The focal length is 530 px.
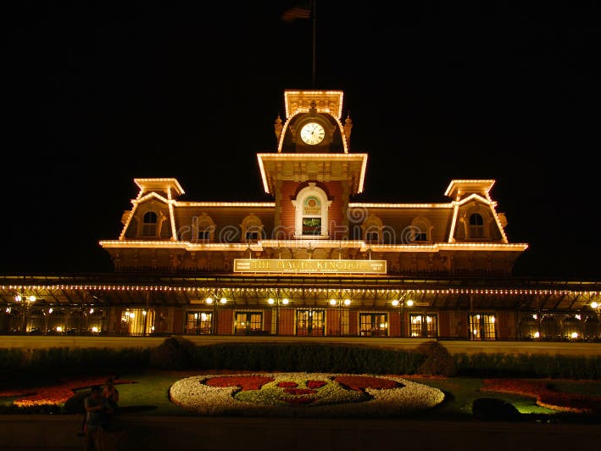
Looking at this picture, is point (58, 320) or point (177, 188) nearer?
point (58, 320)

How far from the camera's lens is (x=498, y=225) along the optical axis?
36.3 metres

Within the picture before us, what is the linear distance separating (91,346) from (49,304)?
781 centimetres

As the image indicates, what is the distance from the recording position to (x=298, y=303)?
32252 millimetres

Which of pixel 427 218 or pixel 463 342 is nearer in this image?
pixel 463 342

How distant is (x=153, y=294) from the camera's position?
1243 inches

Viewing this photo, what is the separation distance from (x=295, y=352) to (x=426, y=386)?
5.76 metres

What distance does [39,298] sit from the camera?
30.4 m

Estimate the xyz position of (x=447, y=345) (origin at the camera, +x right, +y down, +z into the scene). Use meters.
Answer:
(6.23, 5.09, 22.61)

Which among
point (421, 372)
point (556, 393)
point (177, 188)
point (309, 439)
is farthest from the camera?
point (177, 188)

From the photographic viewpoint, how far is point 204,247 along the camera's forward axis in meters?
36.1

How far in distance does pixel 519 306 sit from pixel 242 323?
1620 cm

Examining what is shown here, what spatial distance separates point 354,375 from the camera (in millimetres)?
19752

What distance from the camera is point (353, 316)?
3332 centimetres

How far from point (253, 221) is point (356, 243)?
7.95 meters

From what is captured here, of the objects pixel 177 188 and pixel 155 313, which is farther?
pixel 177 188

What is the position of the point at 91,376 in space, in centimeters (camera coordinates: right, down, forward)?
(-738, 533, 1885)

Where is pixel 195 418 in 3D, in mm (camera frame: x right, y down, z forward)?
(-2282, 4188, 11603)

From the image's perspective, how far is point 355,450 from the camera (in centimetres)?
1086

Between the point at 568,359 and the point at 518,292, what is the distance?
6124 millimetres

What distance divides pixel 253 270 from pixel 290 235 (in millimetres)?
4490

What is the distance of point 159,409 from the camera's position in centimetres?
1370

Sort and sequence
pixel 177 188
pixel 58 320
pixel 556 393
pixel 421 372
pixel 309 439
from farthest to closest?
pixel 177 188
pixel 58 320
pixel 421 372
pixel 556 393
pixel 309 439
